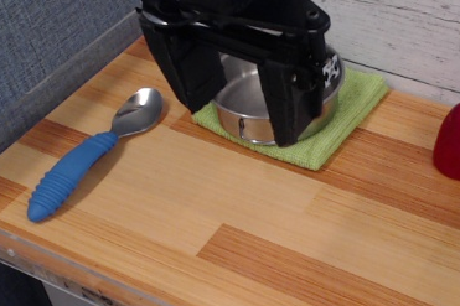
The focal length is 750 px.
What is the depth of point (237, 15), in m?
0.289
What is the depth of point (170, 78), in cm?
34.2
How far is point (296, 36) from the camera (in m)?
0.293
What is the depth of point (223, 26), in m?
0.316
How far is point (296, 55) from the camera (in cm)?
29.2
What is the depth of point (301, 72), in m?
0.299
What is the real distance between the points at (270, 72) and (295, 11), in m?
0.025
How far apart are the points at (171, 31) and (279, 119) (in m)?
0.061
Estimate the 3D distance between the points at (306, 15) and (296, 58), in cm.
1.8
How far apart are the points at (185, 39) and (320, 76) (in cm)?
7.2
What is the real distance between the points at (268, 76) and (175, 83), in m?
0.065
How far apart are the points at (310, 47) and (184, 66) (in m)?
0.075
